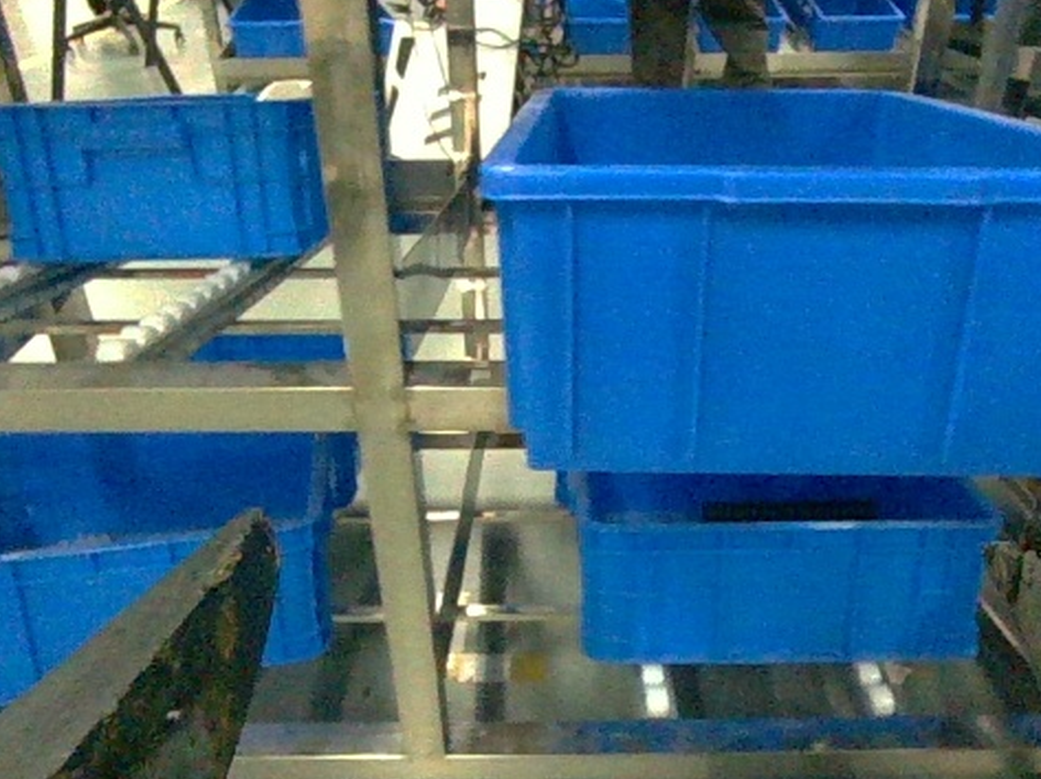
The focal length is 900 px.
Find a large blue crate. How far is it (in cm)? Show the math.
Position in the image: (152, 177)
Edge pixels: (153, 99), (157, 258)
Size in the image = sqrt((157 - 153)^2 + (258 - 99)^2) = 159 px
True size: about 16.3 cm
Distance = focal length * true size / size in the image = 900 * 16.3 / 159 = 92.3 cm
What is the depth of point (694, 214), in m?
0.432
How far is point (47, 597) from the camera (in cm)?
84.8
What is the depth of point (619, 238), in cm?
43.9
